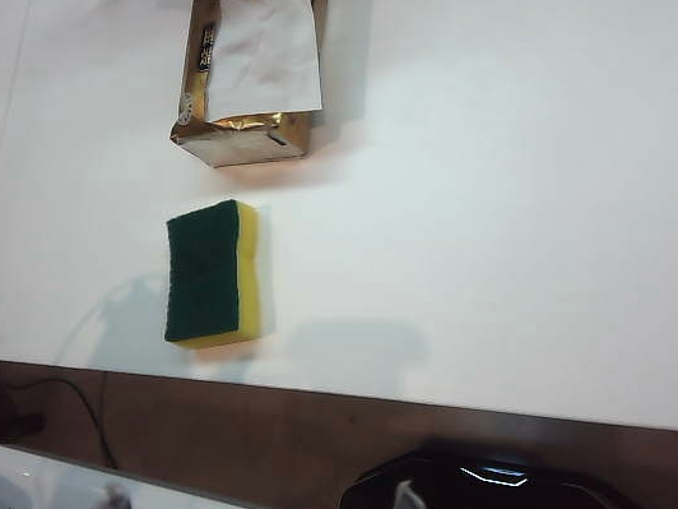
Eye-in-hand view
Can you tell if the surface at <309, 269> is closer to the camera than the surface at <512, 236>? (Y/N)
N
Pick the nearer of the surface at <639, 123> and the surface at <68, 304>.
The surface at <639, 123>
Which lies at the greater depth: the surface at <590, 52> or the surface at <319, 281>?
The surface at <319, 281>
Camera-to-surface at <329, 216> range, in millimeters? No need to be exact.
426 millimetres
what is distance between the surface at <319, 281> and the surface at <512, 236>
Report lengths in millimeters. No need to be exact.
138 millimetres
